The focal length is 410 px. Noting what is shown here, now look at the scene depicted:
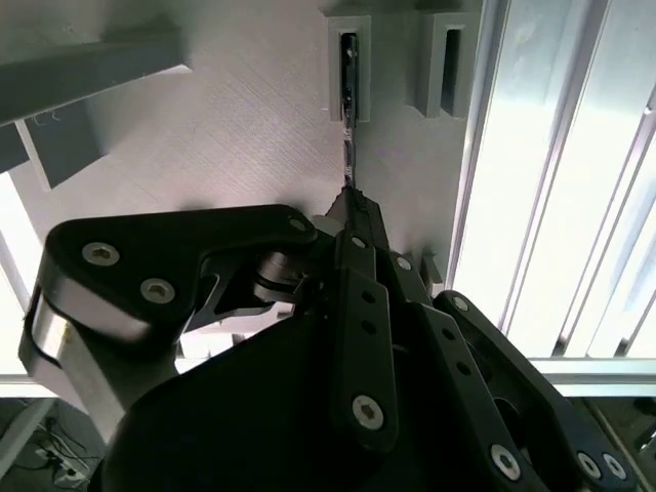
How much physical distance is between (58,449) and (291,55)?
1.985m

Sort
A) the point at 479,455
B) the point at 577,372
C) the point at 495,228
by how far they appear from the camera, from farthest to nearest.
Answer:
the point at 577,372, the point at 495,228, the point at 479,455

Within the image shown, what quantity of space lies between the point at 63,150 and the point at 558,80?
20.3cm

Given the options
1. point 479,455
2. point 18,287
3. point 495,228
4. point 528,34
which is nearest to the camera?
point 479,455

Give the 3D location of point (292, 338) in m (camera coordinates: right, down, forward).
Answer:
(-0.007, 0.020, 0.083)

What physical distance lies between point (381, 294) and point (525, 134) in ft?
0.419

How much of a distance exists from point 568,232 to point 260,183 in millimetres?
158

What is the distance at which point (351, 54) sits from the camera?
5.41 inches

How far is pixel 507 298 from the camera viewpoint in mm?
230

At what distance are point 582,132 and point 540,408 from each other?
14.3 cm

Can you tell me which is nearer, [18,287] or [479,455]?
[479,455]

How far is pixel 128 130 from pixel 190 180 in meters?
0.033

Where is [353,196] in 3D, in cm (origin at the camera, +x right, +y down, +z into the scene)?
(1.0, -1.8, 15.9)

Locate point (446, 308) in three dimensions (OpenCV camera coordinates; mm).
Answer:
(36, 20, 121)

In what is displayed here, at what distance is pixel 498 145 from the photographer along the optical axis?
0.605ft

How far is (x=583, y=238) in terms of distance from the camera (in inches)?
8.27

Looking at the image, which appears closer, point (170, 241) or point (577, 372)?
point (170, 241)

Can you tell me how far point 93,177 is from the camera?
185 mm

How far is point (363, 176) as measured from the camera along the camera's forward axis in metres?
0.187

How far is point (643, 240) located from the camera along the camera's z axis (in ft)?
0.692

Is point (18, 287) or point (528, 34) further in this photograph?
point (18, 287)

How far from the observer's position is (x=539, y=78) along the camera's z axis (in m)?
0.171

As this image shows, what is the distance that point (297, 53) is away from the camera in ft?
0.527
